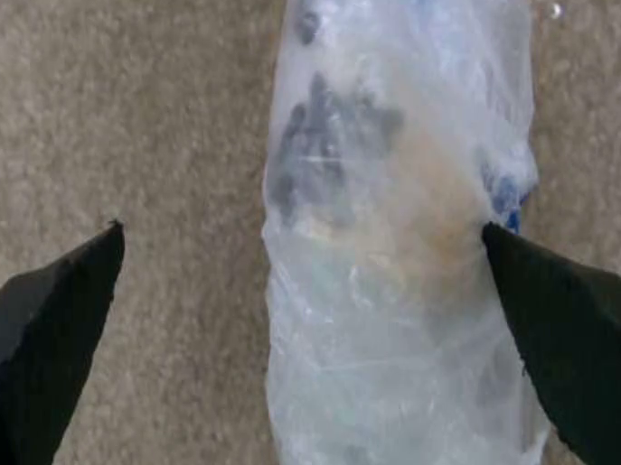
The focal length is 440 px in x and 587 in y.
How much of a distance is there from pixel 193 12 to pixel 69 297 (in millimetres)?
97

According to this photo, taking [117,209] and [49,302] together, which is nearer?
[49,302]

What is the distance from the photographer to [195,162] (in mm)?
152

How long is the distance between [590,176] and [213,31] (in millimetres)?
132

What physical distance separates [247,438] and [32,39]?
0.441ft

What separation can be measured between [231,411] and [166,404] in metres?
0.023

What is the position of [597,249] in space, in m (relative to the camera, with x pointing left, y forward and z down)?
(-0.092, 0.148, 0.004)

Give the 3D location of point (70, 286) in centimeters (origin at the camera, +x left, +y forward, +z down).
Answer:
(5.2, 9.0, 0.9)

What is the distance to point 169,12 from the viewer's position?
154 mm

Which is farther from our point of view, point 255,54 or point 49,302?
point 255,54

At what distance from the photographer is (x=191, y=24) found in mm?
154

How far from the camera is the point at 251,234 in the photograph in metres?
0.151

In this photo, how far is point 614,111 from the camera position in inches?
5.98

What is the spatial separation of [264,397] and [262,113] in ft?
0.245

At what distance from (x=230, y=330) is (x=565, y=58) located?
0.132 m

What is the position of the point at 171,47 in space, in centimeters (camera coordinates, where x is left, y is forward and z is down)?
(5.1, 15.4, -5.0)

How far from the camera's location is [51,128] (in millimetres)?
150

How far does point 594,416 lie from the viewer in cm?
9.0

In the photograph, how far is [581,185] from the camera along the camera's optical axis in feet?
0.491

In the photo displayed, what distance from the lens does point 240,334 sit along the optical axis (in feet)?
0.487
